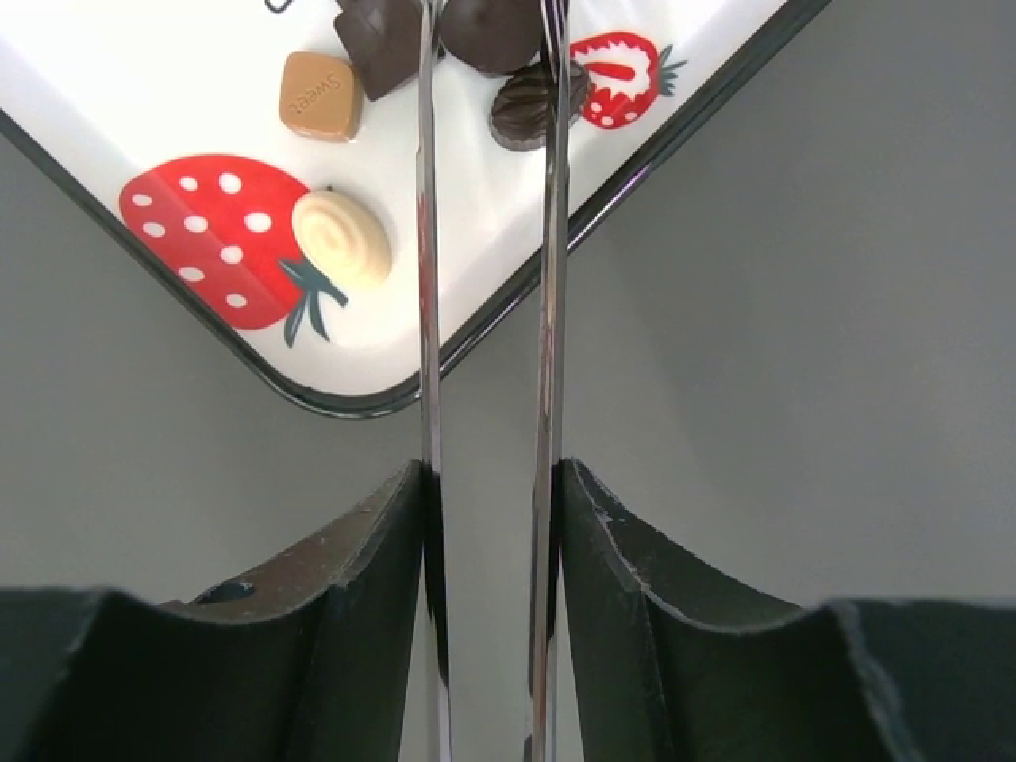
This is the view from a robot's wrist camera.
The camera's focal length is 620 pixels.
Operator: In a list sorted by increasing x-coordinate, would an object exactly at the image centre come before or after the caramel square?
(A) before
(B) after
Robot: B
Operator: To drag the caramel square toward the middle of the image, which side of it do you hold, left or right?
(A) right
(B) left
Robot: A
Operator: Sliding the camera sideways to get the strawberry tray @ x=146, y=103 out of the shot quickest, which way should it move, left or right?
(A) left
(B) right
Robot: B
Operator: If the camera had to face the strawberry tray @ x=146, y=103 squarely, which way would it rotate, right or left?
(A) right
(B) left
Robot: B
